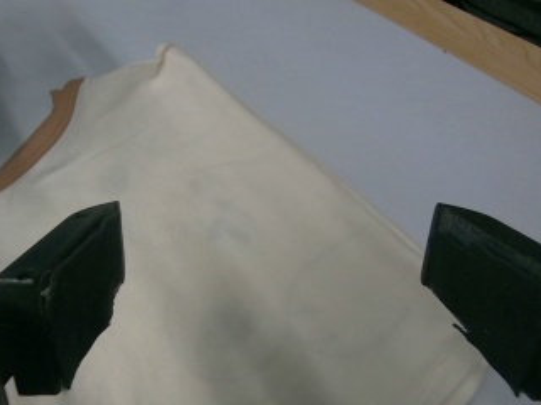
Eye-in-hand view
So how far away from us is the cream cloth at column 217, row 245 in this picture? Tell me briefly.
Maybe 19.5 cm.
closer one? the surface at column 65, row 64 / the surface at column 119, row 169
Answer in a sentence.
That would be the surface at column 119, row 169.
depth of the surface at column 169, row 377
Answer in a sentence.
The camera is 15.9 cm from the surface at column 169, row 377.
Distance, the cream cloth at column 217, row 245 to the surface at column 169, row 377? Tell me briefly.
About 6.7 cm.
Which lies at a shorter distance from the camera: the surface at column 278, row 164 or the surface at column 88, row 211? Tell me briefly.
the surface at column 88, row 211
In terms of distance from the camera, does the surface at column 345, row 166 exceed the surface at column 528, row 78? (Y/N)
N
